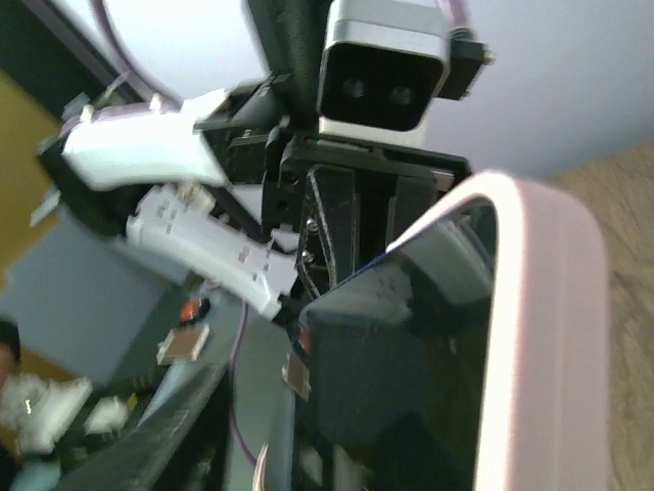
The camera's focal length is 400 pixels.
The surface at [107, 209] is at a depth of 410 millimetres.
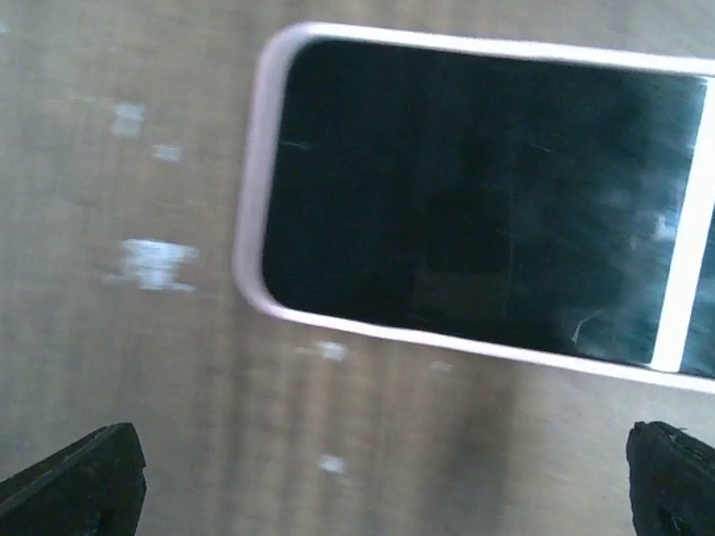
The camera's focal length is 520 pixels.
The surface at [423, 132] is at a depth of 135 millimetres.
